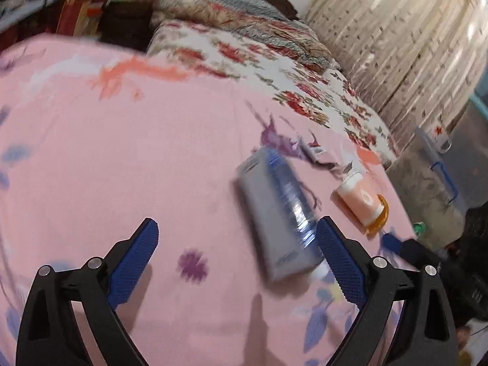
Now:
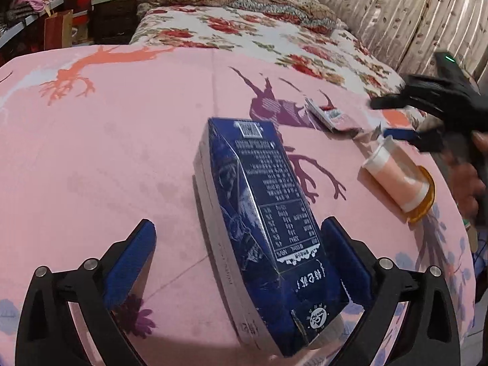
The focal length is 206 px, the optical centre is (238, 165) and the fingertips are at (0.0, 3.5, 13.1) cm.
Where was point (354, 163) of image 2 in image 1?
[329, 187]
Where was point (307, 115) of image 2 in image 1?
[298, 149]
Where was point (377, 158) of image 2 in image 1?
[345, 185]
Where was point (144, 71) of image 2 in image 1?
[180, 91]
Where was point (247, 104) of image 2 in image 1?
[258, 136]
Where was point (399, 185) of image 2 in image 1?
[359, 206]
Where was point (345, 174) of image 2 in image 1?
[321, 194]
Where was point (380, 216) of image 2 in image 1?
[345, 226]
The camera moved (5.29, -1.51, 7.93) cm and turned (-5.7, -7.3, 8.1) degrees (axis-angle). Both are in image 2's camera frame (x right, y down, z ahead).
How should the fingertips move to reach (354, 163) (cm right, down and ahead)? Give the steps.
Match in image 1: (329, 187)
Lens distortion: too large to triangulate
Depth by eye ≈ 22.0 cm
Right of the camera ≈ 13.9 cm
Down from the camera ≈ -0.3 cm
From the fingertips = (right, down, depth) − fingertips = (13.9, -0.3, 22.0) − (0.0, 3.5, 13.1) = (13.9, -3.8, 8.9) cm
Between the fingers? no
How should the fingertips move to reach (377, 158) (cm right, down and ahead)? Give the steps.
Match in image 1: (345, 185)
Lens distortion: too large to triangulate
Depth by eye ≈ 18.2 cm
Right of the camera ≈ 14.7 cm
Down from the camera ≈ -0.8 cm
From the fingertips = (right, down, depth) − fingertips = (14.7, -0.8, 18.2) − (0.0, 3.5, 13.1) = (14.7, -4.3, 5.1) cm
Between the fingers? no
